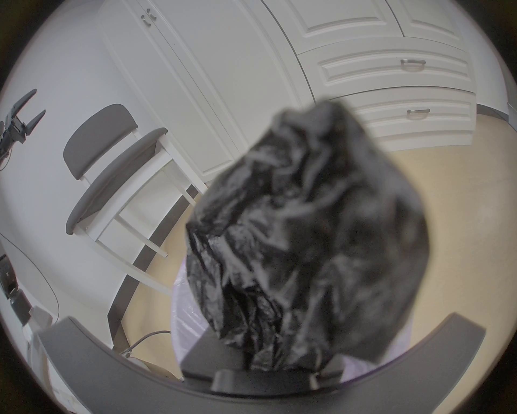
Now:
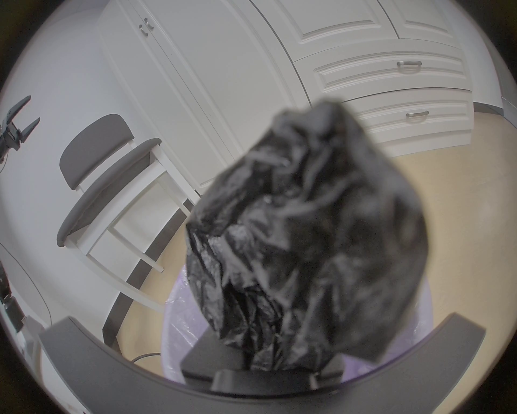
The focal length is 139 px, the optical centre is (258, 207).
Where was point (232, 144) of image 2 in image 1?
[235, 133]
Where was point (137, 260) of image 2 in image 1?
[142, 246]
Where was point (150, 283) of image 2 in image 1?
[155, 267]
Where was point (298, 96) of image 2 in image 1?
[301, 89]
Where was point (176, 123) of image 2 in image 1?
[180, 112]
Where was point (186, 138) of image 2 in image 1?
[190, 127]
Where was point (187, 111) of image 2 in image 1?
[191, 101]
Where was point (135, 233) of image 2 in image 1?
[139, 220]
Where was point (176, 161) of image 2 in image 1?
[180, 149]
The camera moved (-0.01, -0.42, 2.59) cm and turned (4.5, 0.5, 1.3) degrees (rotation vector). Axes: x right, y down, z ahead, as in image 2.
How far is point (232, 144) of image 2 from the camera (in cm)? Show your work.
Match in image 1: (235, 133)
Lens distortion: too large to triangulate
Depth by eye ≈ 59.4 cm
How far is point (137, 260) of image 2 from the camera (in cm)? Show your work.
Match in image 1: (142, 246)
Lens distortion: too large to triangulate
Depth by eye ≈ 65.7 cm
